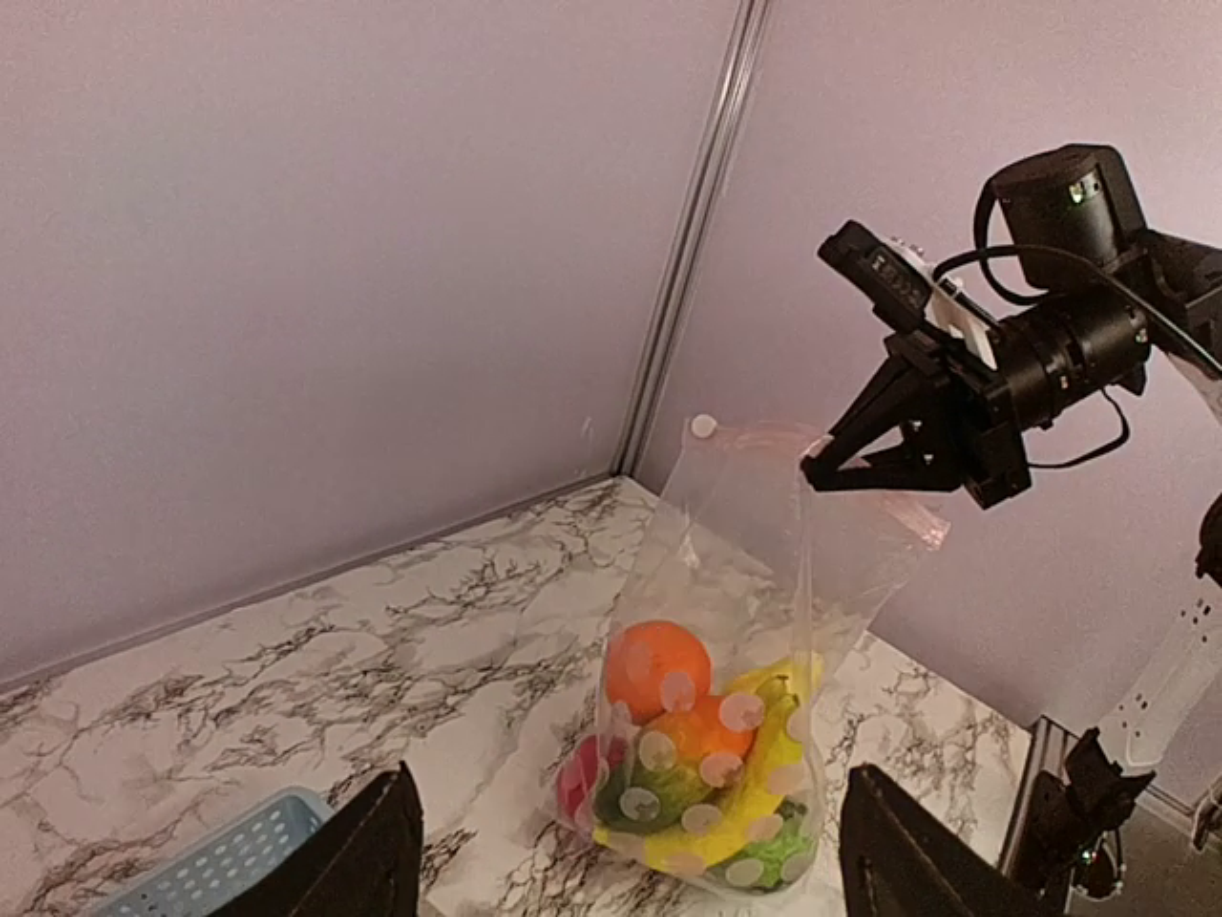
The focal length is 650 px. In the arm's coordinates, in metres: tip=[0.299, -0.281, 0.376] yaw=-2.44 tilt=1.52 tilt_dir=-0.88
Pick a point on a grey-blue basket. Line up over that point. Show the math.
Grey-blue basket: pixel (210, 874)
Spot straight below the gripper: below the image
Offset right in the image ~ -0.178 m
Offset up in the image ~ 0.079 m
Image right, in the arm's axes = (cos(yaw), sin(yaw)) = (cos(-2.44), sin(-2.44)) = (-0.764, -0.645)
Image up, in the arm's axes = (-sin(yaw), cos(yaw)) = (0.645, -0.764)
Move = offset right * image right + offset up * image up = -0.178 * (-0.764, -0.645) + 0.079 * (0.645, -0.764) = (0.187, 0.054) m
New position = tip + move = (0.299, -0.281) + (0.187, 0.054) = (0.486, -0.227) m
Distance to move = sqrt(0.187**2 + 0.054**2) = 0.195 m
Lined up to begin with (within 0.02 m)? 0.195 >= 0.02, so no
